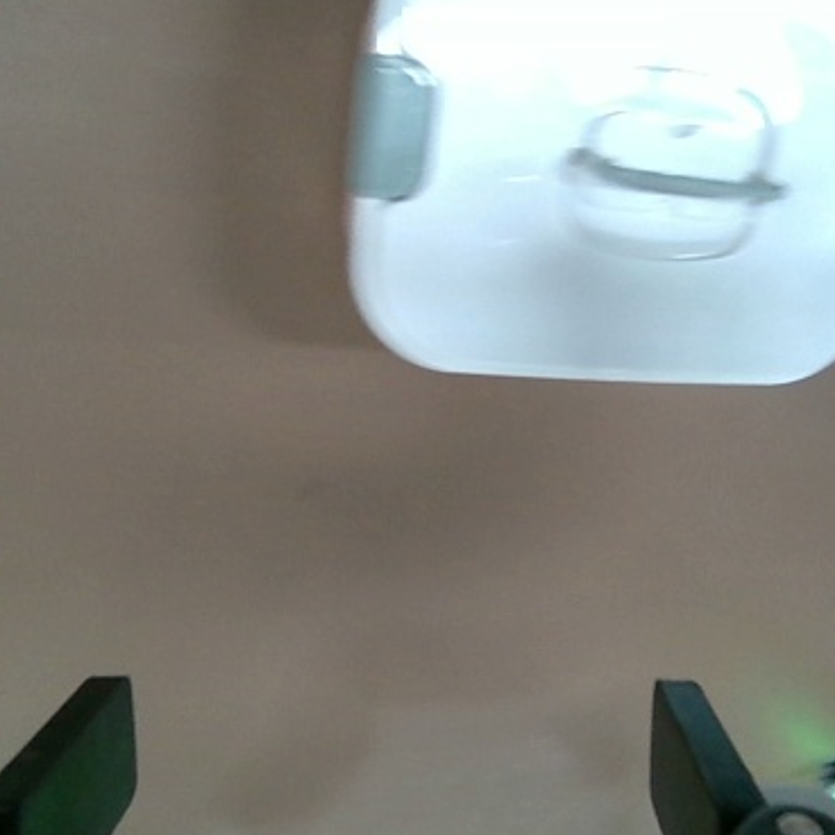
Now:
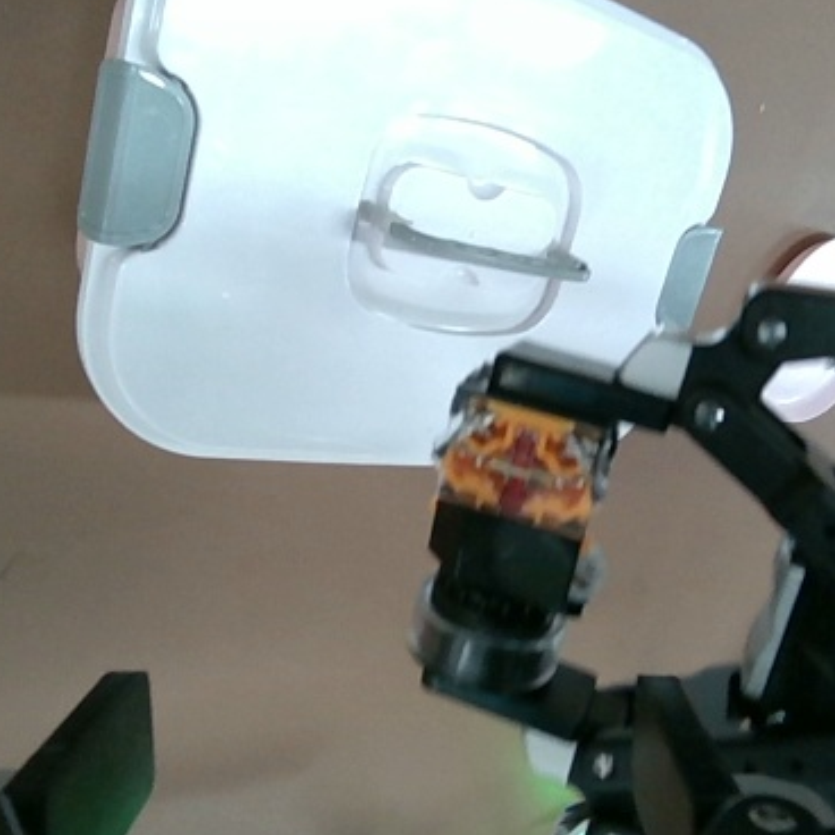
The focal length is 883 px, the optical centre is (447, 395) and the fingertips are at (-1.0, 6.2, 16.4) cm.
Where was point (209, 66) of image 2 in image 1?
[447, 54]
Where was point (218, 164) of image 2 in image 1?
[457, 129]
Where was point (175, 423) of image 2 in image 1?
[434, 342]
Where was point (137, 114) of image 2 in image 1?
[388, 95]
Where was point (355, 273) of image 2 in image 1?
[570, 211]
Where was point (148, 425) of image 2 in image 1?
[414, 347]
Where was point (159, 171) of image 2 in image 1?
[411, 137]
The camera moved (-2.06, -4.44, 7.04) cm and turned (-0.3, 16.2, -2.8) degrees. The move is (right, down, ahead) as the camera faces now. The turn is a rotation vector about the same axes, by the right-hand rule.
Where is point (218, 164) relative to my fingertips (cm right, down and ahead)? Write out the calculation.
In image 1: (457, 129)
Lens distortion: small
Corrected for the turn = (457, 129) rotated by (0.3, -16.2, 2.8) degrees = (215, 109)
Disparity in y = 109 - 164 = -55 px
Pixels from centre = 109 - 395 = -286 px
Depth = (focal length × move down - pixels from centre × move ahead) / disparity = (883 × (-4.44) - (-286) × 7.04) / (-55) = (-3920.52 - (-2013.44)) / (-55) = -1907.08 / (-55) = 34.7 cm
Right of the camera = (x - centre x) × depth / focal length = (218 - 447) × 34.7 / 883 = -9.0 cm
Down from the camera = (y - centre y) × depth / focal length = (164 - 395) × 34.7 / 883 = -9.1 cm
From the fingertips = (right, down, depth) - fingertips = (-9.0, -9.1, 34.7) - (-1.0, 6.2, 16.4) = (-8.0, -15.3, 18.3) cm
Between the fingers? no
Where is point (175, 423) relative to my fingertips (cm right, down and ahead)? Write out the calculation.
In image 1: (434, 342)
Lens distortion: small
Corrected for the turn = (434, 342) rotated by (0.3, -16.2, 2.8) degrees = (179, 328)
Disparity in y = 328 - 423 = -95 px
Pixels from centre = 328 - 395 = -67 px
Depth = (focal length × move down - pixels from centre × move ahead) / disparity = (883 × (-4.44) - (-67) × 7.04) / (-95) = (-3920.52 - (-471.68)) / (-95) = -3448.84 / (-95) = 36.3 cm
Right of the camera = (x - centre x) × depth / focal length = (175 - 447) × 36.3 / 883 = -11.2 cm
Down from the camera = (y - centre y) × depth / focal length = (423 - 395) × 36.3 / 883 = 1.2 cm
From the fingertips = (right, down, depth) - fingertips = (-11.2, 1.2, 36.3) - (-1.0, 6.2, 16.4) = (-10.2, -5.0, 19.9) cm
Between the fingers? no
